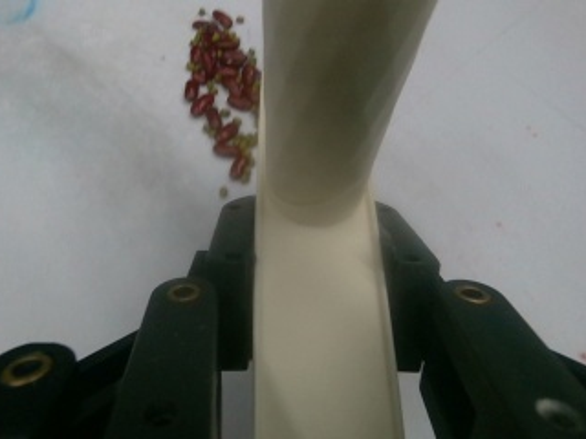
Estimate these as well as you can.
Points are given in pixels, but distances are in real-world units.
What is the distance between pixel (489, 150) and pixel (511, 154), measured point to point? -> ~0.015 m
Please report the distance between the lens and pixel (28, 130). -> ~0.200 m
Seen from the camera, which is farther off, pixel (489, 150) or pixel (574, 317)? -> Pixel (489, 150)
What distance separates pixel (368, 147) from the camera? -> ~0.083 m
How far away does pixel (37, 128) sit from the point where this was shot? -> ~0.201 m
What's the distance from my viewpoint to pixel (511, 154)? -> ~0.254 m
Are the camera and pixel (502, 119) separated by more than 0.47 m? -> No
